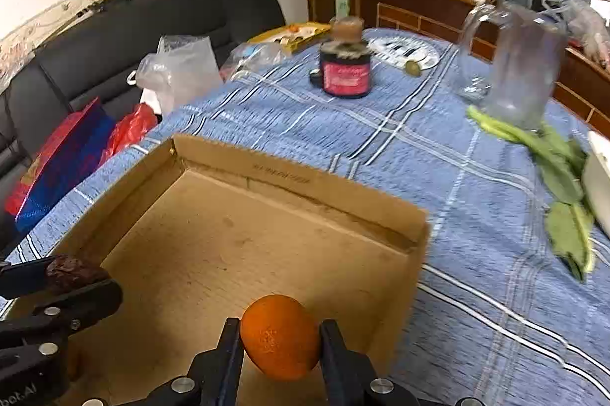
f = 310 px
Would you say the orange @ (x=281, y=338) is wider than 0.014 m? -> yes
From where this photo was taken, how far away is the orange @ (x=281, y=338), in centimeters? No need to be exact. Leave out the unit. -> 10
